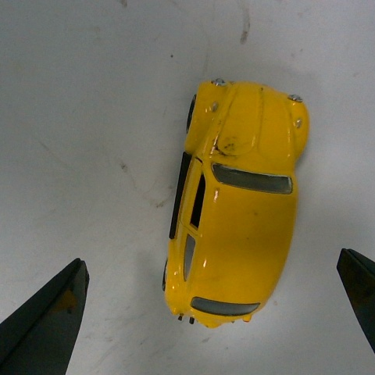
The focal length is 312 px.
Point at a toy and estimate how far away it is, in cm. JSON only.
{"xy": [241, 211], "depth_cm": 9.8}
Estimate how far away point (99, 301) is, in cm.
13.8
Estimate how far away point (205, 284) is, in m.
0.10
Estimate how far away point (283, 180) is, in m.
0.10
